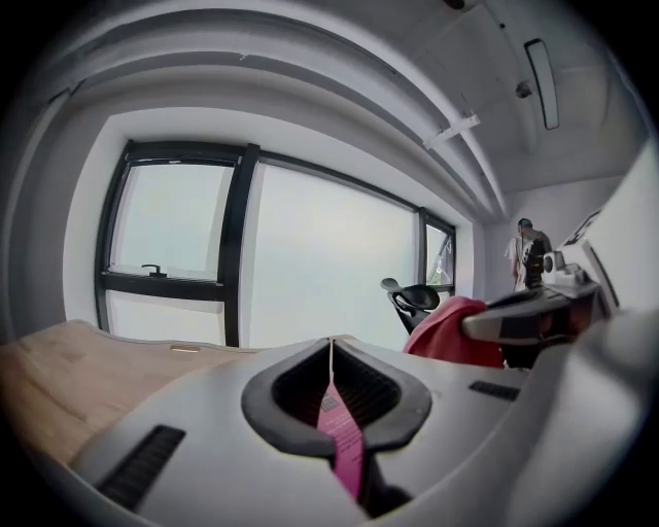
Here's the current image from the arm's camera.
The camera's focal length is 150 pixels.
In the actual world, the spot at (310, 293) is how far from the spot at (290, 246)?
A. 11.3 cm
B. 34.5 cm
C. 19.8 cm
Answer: B
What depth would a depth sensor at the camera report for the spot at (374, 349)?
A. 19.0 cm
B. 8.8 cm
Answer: B
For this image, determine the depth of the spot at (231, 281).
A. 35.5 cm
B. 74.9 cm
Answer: B
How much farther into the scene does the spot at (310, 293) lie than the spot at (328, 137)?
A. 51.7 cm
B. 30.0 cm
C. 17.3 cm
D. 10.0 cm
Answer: B
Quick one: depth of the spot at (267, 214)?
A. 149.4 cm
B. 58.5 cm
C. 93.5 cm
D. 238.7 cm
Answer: C
